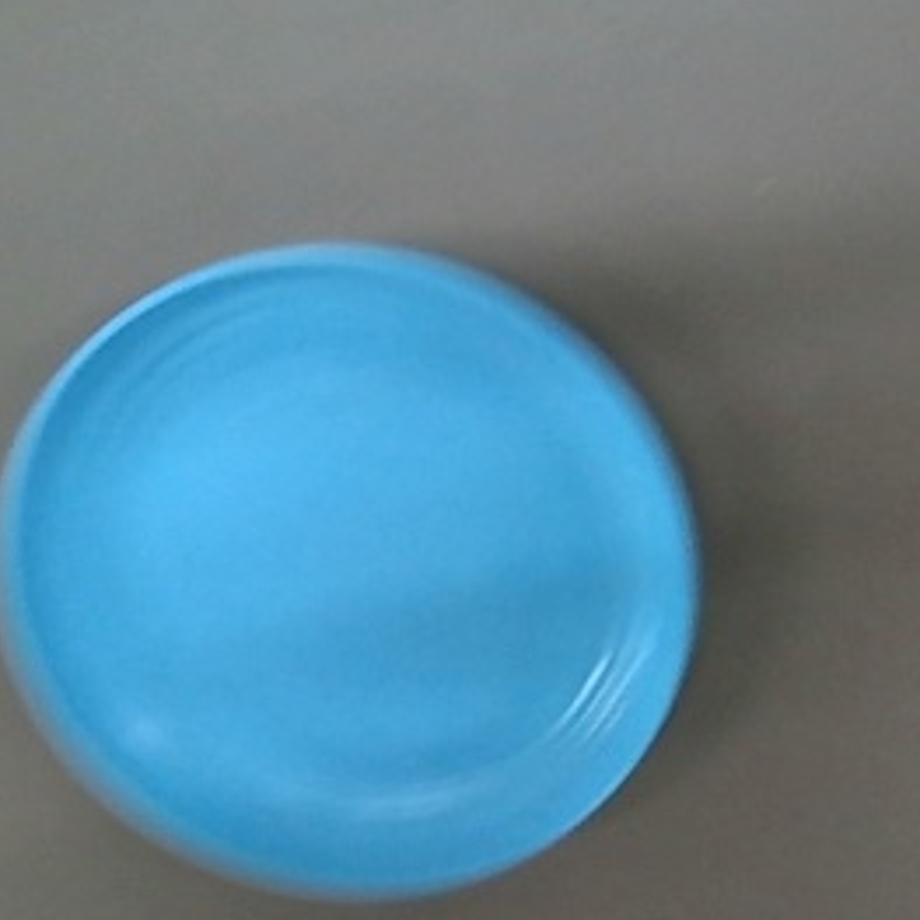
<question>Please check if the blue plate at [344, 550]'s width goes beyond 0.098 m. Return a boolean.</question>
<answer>true</answer>
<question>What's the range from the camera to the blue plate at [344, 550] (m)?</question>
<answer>0.403 m</answer>
